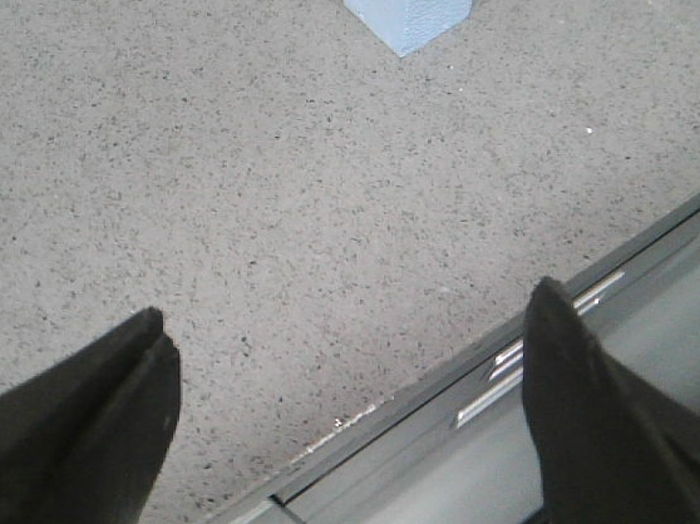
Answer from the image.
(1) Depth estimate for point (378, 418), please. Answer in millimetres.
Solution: 309 mm
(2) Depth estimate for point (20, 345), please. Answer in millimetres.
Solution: 310 mm
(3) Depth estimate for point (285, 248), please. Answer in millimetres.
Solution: 332 mm
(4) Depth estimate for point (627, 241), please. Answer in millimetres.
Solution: 332 mm
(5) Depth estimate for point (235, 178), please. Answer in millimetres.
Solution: 351 mm
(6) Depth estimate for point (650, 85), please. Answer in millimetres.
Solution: 374 mm
